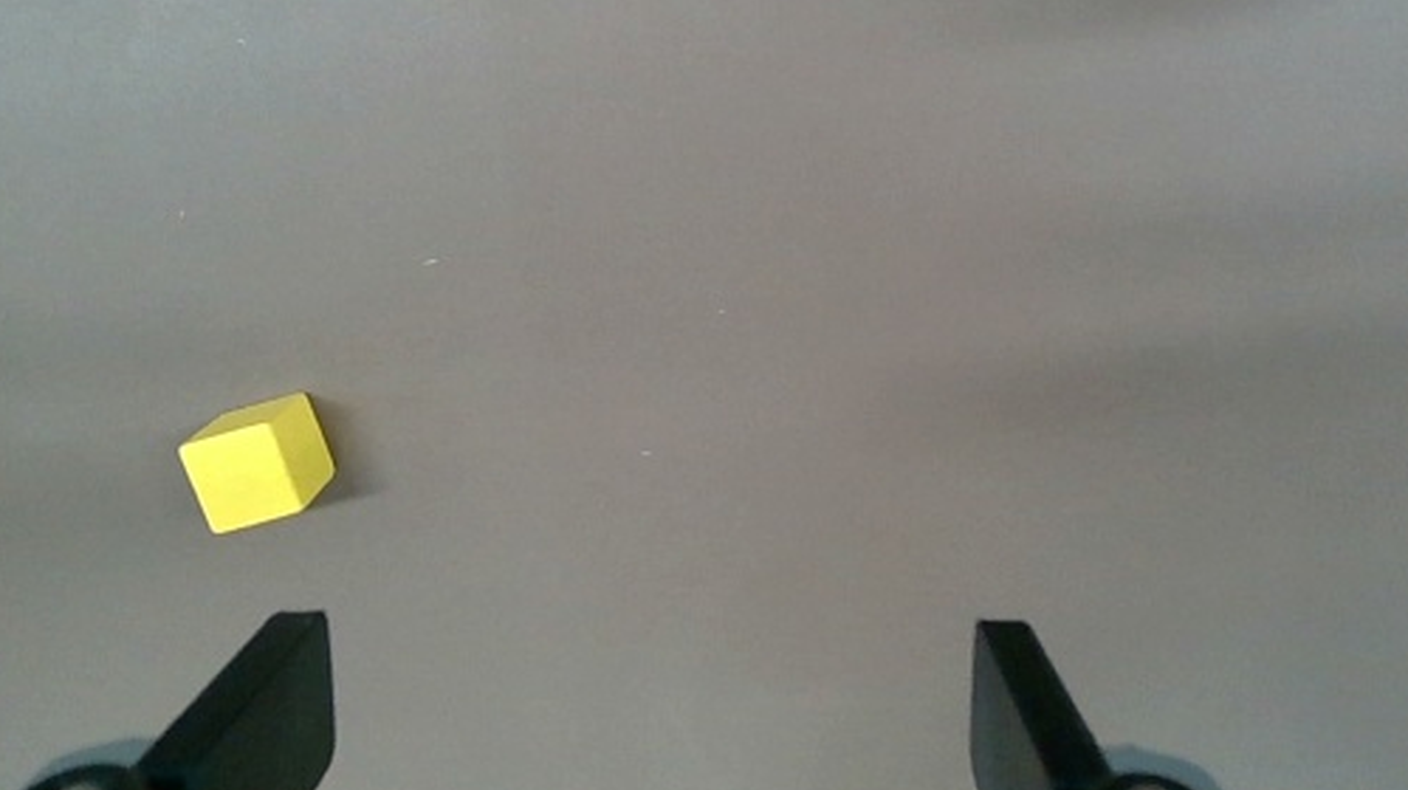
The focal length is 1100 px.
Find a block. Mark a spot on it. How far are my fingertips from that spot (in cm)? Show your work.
Where the fingertips would meet: at (662, 647), depth ≈ 16.4 cm
Block: at (255, 464), depth ≈ 52.8 cm
Ahead = object depth − fingertip depth = 52.8 − 16.4 = 36.4 cm
Right of the fingertips ≈ -22.2 cm
Down from the fingertips ≈ 4.4 cm
Total distance = √(ahead² + right² + down²) = √(36.4² + (-22.2)² + 4.4²) = 42.9 cm
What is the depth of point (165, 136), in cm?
55.3
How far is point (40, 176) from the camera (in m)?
0.557
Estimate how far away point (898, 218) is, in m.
0.558
